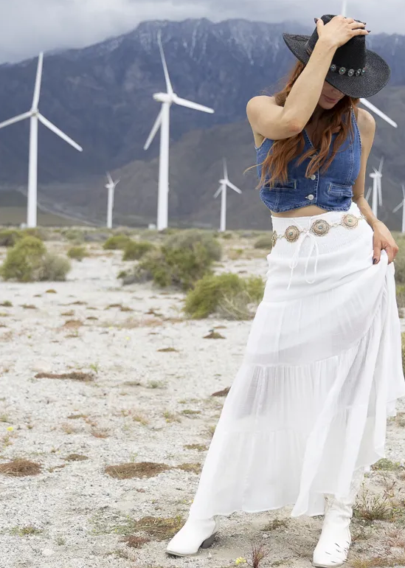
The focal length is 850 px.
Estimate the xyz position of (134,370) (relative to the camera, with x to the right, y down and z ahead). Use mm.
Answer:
(-807, 1029, 10143)

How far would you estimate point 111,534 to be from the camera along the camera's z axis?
189 inches

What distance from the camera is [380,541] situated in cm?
453

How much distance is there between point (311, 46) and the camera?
3.80m

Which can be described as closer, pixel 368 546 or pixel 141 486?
pixel 368 546

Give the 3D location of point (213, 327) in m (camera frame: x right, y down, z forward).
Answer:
(0.18, 0.70, 13.57)

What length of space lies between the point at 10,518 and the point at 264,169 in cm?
265

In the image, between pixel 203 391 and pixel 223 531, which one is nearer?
pixel 223 531

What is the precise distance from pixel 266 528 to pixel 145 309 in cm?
1167

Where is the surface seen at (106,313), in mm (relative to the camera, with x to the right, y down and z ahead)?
(-1758, 533, 15614)

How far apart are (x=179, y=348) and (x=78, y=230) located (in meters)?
47.2

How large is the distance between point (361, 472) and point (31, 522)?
1990 millimetres

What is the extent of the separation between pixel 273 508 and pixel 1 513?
193cm

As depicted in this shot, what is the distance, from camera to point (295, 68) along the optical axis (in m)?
3.98

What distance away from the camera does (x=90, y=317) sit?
1470cm

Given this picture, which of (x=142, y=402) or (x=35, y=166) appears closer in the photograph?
(x=142, y=402)

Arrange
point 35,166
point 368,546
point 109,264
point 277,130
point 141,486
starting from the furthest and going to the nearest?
point 35,166 → point 109,264 → point 141,486 → point 368,546 → point 277,130

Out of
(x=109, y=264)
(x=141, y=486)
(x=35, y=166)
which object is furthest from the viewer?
(x=35, y=166)

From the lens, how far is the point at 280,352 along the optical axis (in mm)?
4169

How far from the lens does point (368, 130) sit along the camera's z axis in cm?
434

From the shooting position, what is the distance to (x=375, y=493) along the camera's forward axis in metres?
5.39

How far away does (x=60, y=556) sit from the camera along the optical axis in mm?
4500

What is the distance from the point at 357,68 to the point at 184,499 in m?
2.92
